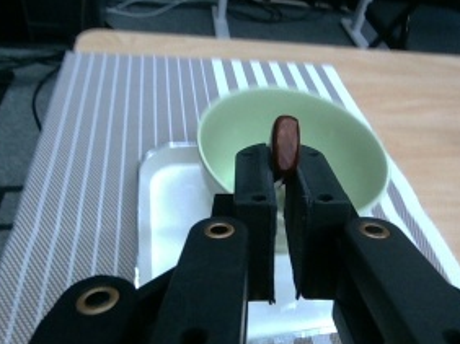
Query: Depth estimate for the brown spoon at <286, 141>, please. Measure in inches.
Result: roughly 3.8 in
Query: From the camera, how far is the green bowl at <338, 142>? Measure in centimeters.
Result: roughly 26.0 cm
